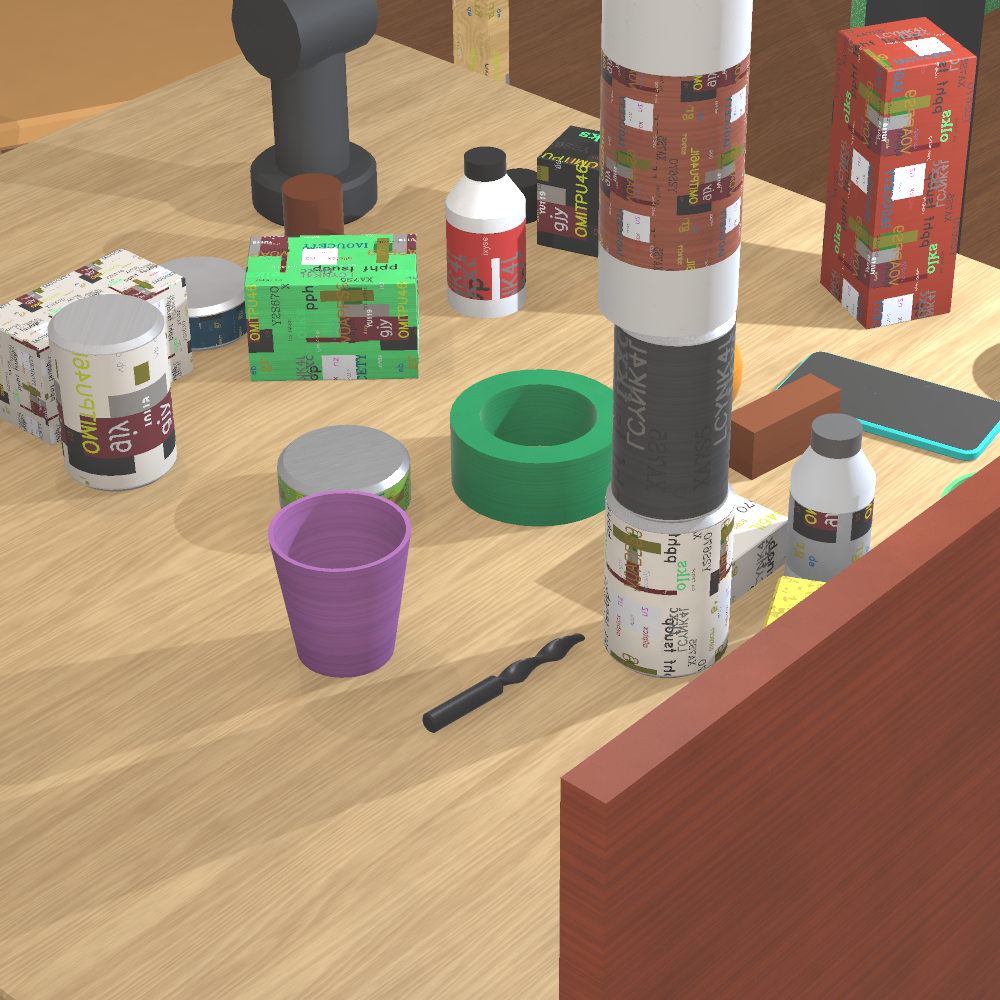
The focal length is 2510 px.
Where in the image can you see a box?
(896,170)

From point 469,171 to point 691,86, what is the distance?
53.3 centimetres

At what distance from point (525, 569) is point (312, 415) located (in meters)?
0.232

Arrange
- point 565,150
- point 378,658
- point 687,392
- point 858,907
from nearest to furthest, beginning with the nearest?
1. point 858,907
2. point 687,392
3. point 378,658
4. point 565,150

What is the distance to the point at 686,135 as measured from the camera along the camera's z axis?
4.169ft

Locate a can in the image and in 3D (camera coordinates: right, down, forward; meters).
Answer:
[672, 422], at (0.094, -0.042, 1.365)

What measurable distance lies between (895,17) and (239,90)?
102.5 cm

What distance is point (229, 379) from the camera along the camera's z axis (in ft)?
5.749

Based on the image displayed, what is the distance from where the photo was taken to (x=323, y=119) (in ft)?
6.251

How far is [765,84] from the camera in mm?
3767

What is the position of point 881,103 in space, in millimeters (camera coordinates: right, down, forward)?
(259, -269, 1707)

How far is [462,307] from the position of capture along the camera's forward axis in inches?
71.73

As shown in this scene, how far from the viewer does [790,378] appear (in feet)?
5.680

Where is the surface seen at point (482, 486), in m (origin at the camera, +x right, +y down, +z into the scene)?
(-0.011, -0.009, 1.598)

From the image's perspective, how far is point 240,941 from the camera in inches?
50.79

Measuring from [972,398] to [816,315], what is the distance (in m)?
0.159

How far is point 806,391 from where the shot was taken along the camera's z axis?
1.663 meters

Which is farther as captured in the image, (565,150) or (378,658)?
(565,150)

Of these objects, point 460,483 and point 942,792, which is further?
point 460,483
